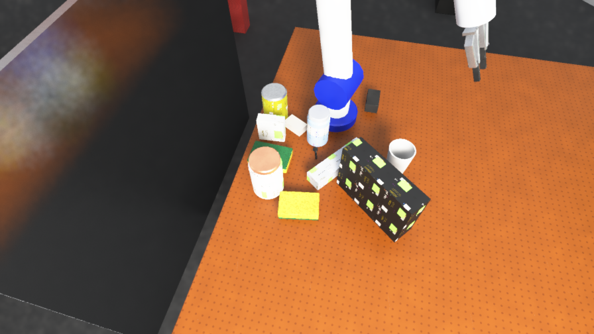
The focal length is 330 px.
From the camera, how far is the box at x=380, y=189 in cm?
about 74.0 centimeters
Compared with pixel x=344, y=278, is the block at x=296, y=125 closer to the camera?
no
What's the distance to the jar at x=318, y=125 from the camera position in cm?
about 90.0 centimeters
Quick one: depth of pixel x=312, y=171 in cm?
about 89.3 centimeters
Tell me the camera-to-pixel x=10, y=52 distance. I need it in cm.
about 56.0 centimeters
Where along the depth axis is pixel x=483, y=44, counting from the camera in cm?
about 68.5 centimeters
